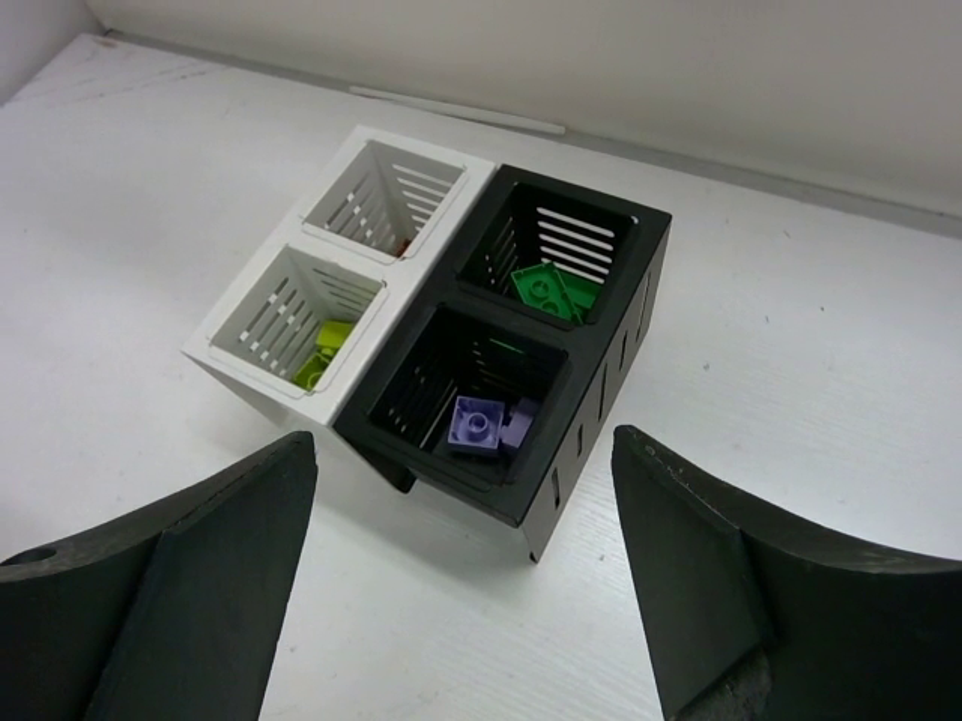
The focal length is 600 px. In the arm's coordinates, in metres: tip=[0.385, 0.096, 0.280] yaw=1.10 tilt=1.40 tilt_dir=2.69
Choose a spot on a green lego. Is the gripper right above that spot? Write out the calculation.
Green lego: pixel (549, 289)
Spot straight below the gripper: (530, 600)
Error right in the picture ≈ 0.027 m
Error up in the picture ≈ 0.179 m
Picture right, in the arm's axes = (cos(yaw), sin(yaw)) = (cos(1.10), sin(1.10)) = (0.454, 0.891)
Picture up, in the arm's axes = (-sin(yaw), cos(yaw)) = (-0.891, 0.454)
Move = error right * picture right + error up * picture up = 0.027 * (0.454, 0.891) + 0.179 * (-0.891, 0.454) = (-0.147, 0.105) m
New position = tip + move = (0.385, 0.096) + (-0.147, 0.105) = (0.238, 0.201) m
Length of the move = sqrt((-0.147)^2 + 0.105^2) = 0.181 m
Lined up (within 0.02 m)? 0.181 >= 0.02, so no
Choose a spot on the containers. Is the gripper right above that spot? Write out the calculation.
Containers: pixel (602, 376)
Spot straight below the gripper: (530, 600)
Error right in the picture ≈ 0.050 m
Error up in the picture ≈ 0.093 m
Picture right, in the arm's axes = (cos(yaw), sin(yaw)) = (cos(1.10), sin(1.10)) = (0.454, 0.891)
Picture up, in the arm's axes = (-sin(yaw), cos(yaw)) = (-0.891, 0.454)
Move = error right * picture right + error up * picture up = 0.050 * (0.454, 0.891) + 0.093 * (-0.891, 0.454) = (-0.060, 0.087) m
New position = tip + move = (0.385, 0.096) + (-0.060, 0.087) = (0.325, 0.183) m
Length of the move = sqrt((-0.060)^2 + 0.087^2) = 0.106 m
Lined up (within 0.02 m)? 0.106 >= 0.02, so no
